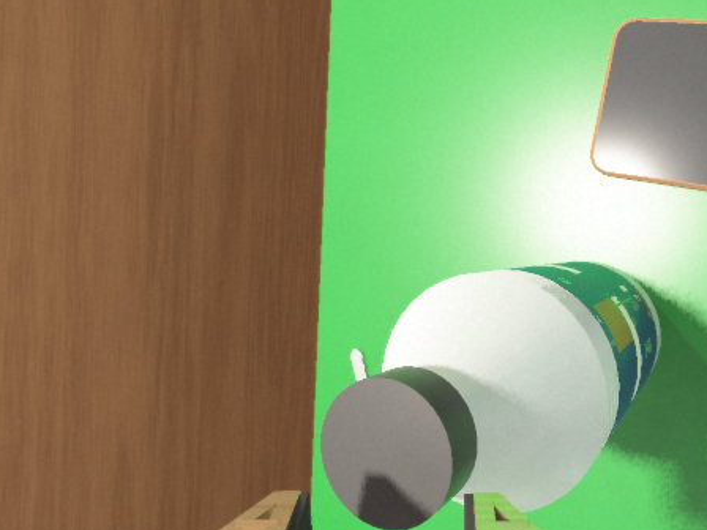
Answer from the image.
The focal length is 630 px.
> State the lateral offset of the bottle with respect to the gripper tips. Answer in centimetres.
The left/right gap between the gripper fingers and the bottle measures 2.4 cm to the right.
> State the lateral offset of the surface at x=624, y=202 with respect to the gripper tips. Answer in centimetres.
The left/right gap between the gripper fingers and the surface at x=624, y=202 measures 9.1 cm to the right.
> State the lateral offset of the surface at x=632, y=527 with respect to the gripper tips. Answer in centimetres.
The left/right gap between the gripper fingers and the surface at x=632, y=527 measures 9.5 cm to the right.
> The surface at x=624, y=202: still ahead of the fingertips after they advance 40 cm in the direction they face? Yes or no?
no
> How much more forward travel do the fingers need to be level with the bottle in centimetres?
The forward distance from the fingertips along the tool axis to the bottle is 3.7 cm.
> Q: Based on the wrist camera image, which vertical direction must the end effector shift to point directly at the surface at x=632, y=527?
To aim directly at the surface at x=632, y=527, the end effector must shift, in its own camera frame, down.
